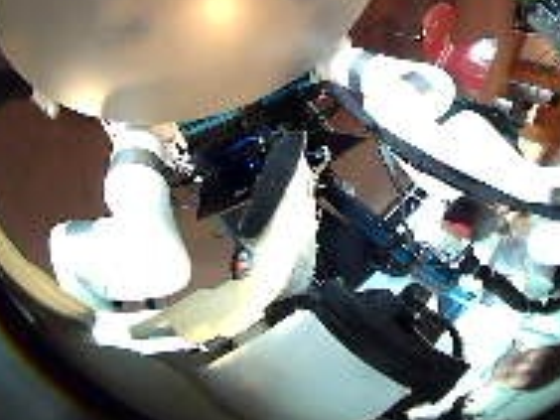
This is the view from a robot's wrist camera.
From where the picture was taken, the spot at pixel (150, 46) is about 26 centimetres away.
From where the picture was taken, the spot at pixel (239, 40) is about 30 centimetres away.
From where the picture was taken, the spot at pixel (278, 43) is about 32 centimetres away.
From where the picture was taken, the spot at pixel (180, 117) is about 37 centimetres away.
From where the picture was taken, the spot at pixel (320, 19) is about 31 centimetres away.
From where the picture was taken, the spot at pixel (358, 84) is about 37 centimetres away.
